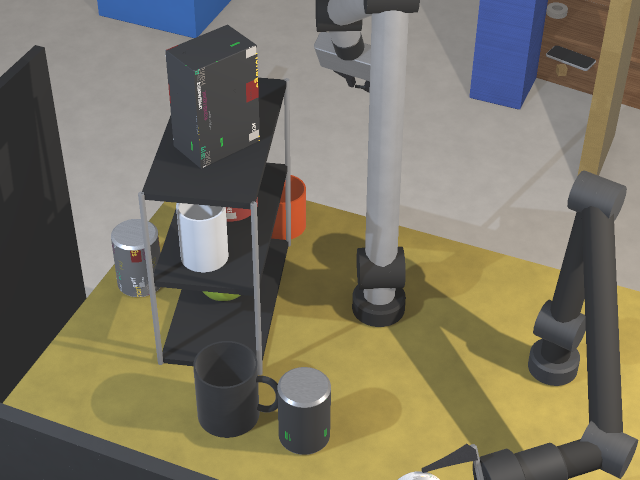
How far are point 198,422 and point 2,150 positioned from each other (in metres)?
0.682

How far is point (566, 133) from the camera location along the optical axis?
11.315 feet

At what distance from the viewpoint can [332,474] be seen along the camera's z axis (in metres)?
1.709

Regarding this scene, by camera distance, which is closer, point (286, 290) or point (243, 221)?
point (243, 221)

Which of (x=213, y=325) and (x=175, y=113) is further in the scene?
(x=213, y=325)

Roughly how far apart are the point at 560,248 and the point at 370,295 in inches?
50.97

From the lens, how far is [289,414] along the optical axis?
1681 mm

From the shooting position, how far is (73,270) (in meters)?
2.521

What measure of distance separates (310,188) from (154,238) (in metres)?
1.369

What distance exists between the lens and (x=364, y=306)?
1.909 metres

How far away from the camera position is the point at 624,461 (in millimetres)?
1564

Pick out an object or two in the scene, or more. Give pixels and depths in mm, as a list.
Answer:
- can [133, 256]: 1906 mm

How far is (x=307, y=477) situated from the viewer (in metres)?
1.705

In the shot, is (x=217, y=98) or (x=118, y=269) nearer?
(x=217, y=98)

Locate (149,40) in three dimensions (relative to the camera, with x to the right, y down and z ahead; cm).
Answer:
(-52.9, -61.9, 379.3)

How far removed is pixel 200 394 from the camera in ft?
5.640

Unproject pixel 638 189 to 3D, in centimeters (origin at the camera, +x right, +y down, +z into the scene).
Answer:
(85.0, -13.5, 326.4)

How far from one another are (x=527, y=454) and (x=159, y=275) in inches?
22.74
